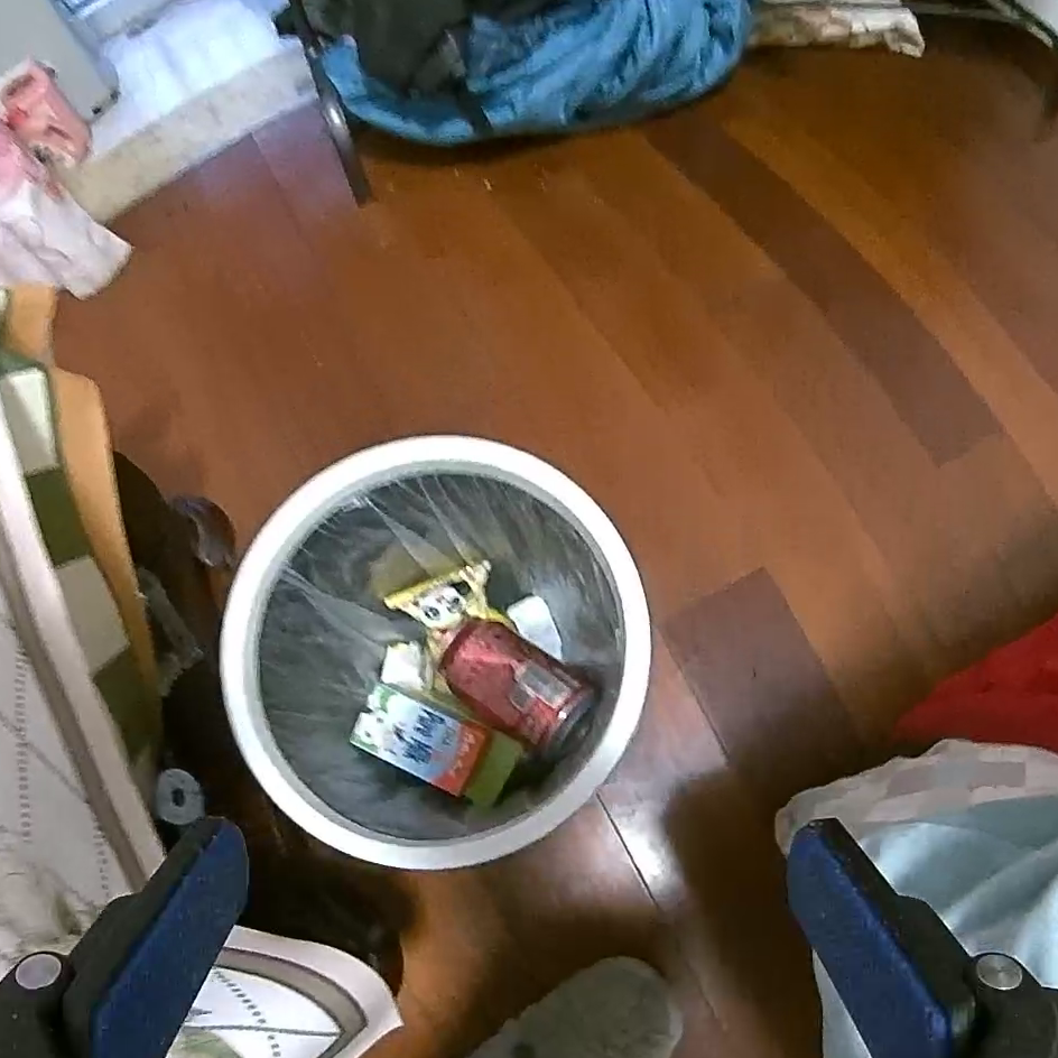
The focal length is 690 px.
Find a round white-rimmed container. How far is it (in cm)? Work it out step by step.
Pixel: (355, 479)
Endpoints: (435, 436), (435, 869)
Apparent size = 869 - 436 = 433 px
True size ≈ 25.0 cm
Depth = focal length * true size / apparent size = 690 * 25.0 / 433 = 39.8 cm
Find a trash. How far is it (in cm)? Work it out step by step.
Pixel: (411, 732)
Endpoints: (364, 710), (508, 779)
Apparent size = sqrt((508 - 364)^2 + (779 - 710)^2) = 160 px
True size ≈ 11.4 cm
Depth = focal length * true size / apparent size = 690 * 11.4 / 160 = 49.2 cm
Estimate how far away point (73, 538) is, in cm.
42.4
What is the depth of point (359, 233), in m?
0.797
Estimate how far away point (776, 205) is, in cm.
72.3
